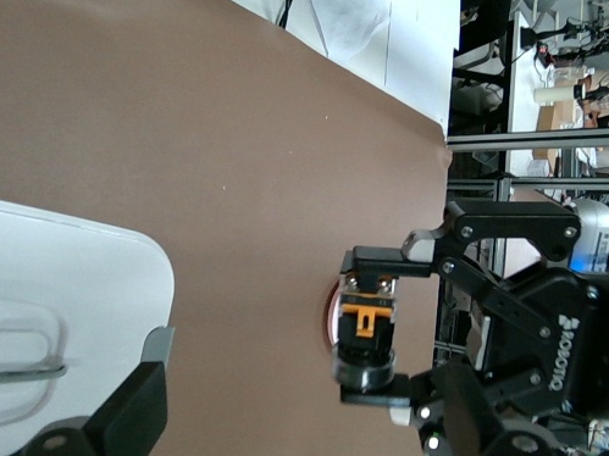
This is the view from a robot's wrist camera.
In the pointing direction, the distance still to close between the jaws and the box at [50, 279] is 9 inches.
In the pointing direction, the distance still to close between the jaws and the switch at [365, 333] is 3 inches.
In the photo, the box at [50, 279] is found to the left of the gripper.
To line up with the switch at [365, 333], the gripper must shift right.
